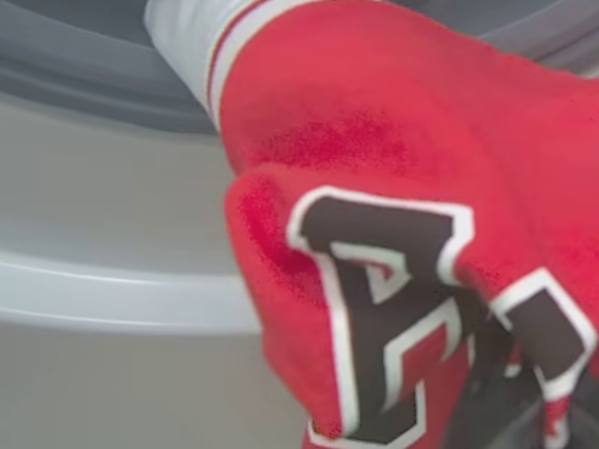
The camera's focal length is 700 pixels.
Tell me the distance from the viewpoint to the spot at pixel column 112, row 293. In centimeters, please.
26.6 cm
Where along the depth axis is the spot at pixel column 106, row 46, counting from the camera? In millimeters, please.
225 mm
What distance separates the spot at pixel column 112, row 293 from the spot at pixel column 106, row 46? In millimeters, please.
85 mm
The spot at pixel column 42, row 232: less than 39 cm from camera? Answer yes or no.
Yes
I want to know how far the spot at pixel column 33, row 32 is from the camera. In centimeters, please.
21.8 cm
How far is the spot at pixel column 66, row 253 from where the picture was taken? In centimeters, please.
26.3 cm
